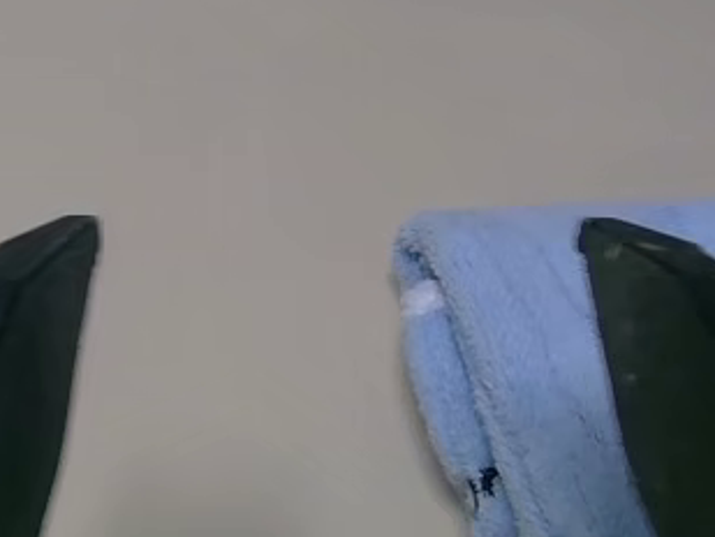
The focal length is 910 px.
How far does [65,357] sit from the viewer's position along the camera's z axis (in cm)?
10.6

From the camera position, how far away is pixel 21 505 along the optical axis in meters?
0.093

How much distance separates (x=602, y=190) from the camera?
31.8 centimetres

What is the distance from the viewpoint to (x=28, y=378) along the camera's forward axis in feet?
0.312

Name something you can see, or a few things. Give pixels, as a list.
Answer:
- small light blue folded cloth (535, 350)

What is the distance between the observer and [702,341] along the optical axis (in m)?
0.099

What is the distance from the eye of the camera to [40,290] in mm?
98

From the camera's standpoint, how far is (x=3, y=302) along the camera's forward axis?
9.1cm
